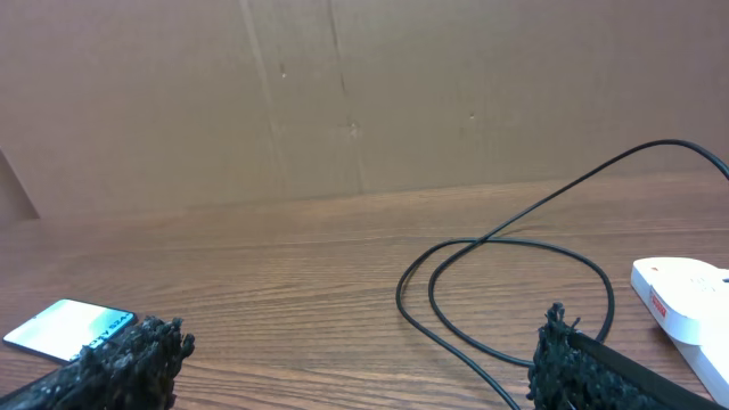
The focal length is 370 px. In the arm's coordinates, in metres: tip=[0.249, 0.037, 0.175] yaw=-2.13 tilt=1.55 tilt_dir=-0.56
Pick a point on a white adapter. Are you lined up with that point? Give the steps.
White adapter: at (679, 284)
Spot straight below the gripper: below the picture
Gap right in the picture ≈ 0.220 m
Gap up in the picture ≈ 0.154 m
Picture right, in the arm's axes = (cos(yaw), sin(yaw)) = (cos(-2.13), sin(-2.13)) = (-0.531, -0.848)
Picture up, in the arm's axes = (-sin(yaw), cos(yaw)) = (0.848, -0.531)
Move = gap right × picture right + gap up × picture up = 0.220 × (-0.531, -0.848) + 0.154 × (0.848, -0.531) = (0.014, -0.268) m
New position = tip + move = (0.249, 0.037) + (0.014, -0.268) = (0.263, -0.231) m
Length of the move = √(0.014² + (-0.268)²) = 0.268 m
Lined up (within 0.02 m)? 0.268 ≥ 0.02, so no
